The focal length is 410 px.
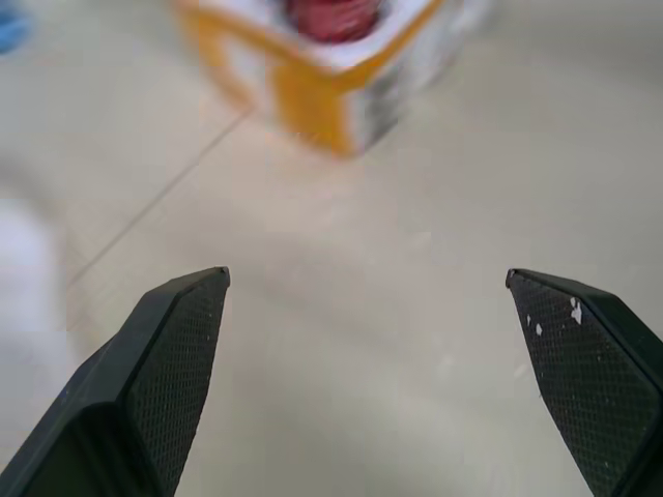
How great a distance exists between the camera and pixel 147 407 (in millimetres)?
62

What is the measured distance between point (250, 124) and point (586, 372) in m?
0.308

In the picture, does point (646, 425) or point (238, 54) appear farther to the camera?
point (238, 54)

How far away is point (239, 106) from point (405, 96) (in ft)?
0.446

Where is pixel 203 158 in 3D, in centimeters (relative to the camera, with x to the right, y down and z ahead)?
(-10.0, -7.3, 32.4)

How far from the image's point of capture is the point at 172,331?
70 millimetres

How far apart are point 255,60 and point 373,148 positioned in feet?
0.346

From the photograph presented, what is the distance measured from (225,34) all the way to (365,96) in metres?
0.095

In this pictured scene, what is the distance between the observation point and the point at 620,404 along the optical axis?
64 millimetres

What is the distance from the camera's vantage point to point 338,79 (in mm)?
230

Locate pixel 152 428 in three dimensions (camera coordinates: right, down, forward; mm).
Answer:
(-27, 28, 63)

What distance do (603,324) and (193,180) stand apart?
0.975 feet

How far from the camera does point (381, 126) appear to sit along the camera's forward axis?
1.032 ft

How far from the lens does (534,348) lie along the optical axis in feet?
0.303

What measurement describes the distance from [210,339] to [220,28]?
0.228m

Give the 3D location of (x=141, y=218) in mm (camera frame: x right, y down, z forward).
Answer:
(-141, -24, 304)

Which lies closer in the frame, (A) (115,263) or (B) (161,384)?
(B) (161,384)

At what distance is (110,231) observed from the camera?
30.1 cm

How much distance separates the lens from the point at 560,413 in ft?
0.267

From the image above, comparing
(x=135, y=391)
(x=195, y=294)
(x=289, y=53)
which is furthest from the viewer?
(x=289, y=53)

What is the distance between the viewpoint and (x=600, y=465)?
69mm

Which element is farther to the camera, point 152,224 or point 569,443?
point 152,224

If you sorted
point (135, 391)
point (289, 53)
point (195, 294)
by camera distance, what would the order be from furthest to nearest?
point (289, 53), point (195, 294), point (135, 391)
